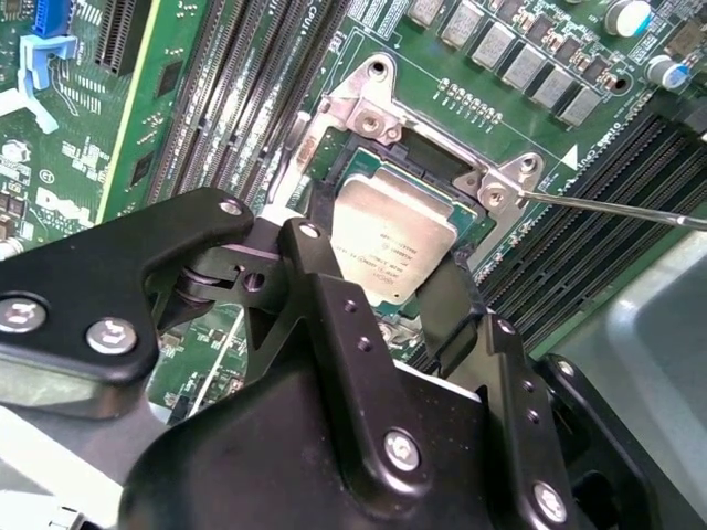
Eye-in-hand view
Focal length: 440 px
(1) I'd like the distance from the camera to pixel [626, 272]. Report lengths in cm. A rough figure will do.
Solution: I'd estimate 16 centimetres.
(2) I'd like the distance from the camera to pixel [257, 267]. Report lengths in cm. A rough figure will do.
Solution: I'd estimate 10 centimetres.
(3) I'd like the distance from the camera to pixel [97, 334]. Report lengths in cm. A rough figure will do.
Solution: I'd estimate 6 centimetres.
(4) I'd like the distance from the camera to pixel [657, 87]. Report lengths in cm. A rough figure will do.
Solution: I'd estimate 12 centimetres.
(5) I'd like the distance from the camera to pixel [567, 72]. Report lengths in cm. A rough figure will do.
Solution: I'd estimate 12 centimetres.
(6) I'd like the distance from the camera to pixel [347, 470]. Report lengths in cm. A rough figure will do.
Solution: I'd estimate 6 centimetres.
